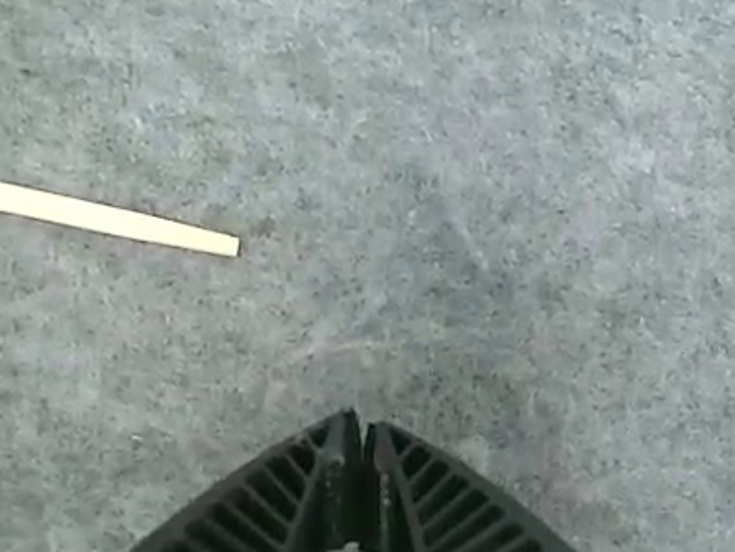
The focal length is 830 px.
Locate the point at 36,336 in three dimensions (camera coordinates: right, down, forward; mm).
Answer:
(-64, 12, 168)

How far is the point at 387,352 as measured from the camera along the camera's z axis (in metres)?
0.19

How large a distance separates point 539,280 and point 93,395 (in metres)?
0.11

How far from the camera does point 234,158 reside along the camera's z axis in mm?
194

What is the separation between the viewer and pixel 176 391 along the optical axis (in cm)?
17.2

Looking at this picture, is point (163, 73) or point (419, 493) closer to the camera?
point (419, 493)

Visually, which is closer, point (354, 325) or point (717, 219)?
point (354, 325)

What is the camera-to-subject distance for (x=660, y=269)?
224 millimetres

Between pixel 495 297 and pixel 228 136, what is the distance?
0.07m

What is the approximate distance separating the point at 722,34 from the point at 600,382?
13.3 cm

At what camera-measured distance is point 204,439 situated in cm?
17.1

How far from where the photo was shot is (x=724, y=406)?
214 mm

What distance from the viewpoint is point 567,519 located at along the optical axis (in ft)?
0.62

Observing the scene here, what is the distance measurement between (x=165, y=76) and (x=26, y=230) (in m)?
0.05

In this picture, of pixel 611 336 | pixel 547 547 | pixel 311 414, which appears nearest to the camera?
pixel 547 547

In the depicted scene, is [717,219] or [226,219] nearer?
[226,219]

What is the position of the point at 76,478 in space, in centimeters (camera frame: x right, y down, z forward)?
(-5.5, 3.8, 16.2)

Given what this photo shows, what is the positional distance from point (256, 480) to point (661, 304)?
142 mm

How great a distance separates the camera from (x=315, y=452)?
0.12 metres

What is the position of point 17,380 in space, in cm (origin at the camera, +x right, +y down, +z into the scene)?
(-6.6, 2.0, 16.4)

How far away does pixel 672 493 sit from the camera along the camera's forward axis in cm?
20.0

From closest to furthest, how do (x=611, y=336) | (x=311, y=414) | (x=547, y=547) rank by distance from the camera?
(x=547, y=547)
(x=311, y=414)
(x=611, y=336)

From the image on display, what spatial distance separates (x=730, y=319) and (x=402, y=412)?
103mm
